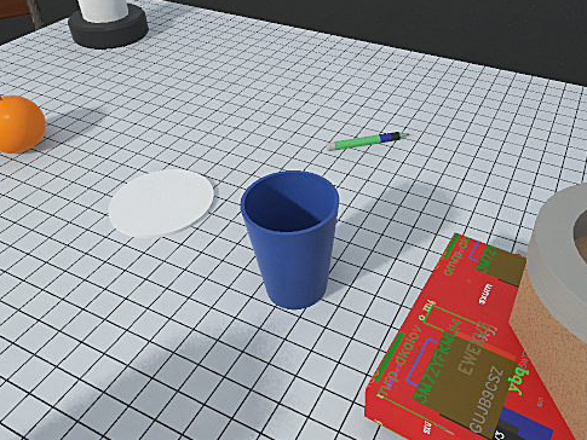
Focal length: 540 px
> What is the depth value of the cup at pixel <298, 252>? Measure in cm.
39.6 cm
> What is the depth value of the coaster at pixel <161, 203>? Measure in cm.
55.8 cm
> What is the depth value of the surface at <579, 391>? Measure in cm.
29.8 cm
